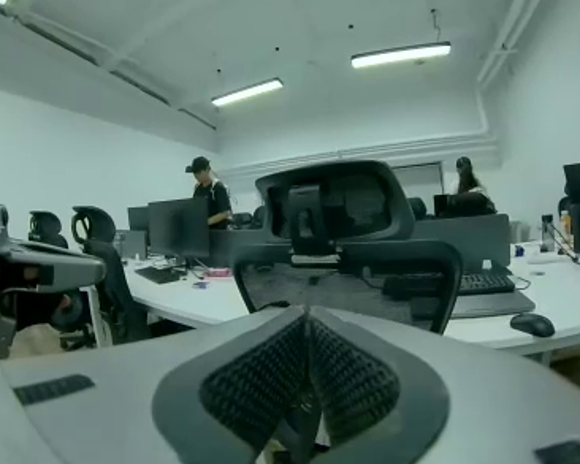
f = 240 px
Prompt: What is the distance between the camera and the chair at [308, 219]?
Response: 403 mm

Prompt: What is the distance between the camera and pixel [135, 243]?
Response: 1896 mm

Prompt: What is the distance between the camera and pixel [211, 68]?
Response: 3205 mm

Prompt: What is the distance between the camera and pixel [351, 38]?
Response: 2566 mm

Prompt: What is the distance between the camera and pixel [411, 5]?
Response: 1862 mm

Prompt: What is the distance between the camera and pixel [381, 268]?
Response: 418 mm

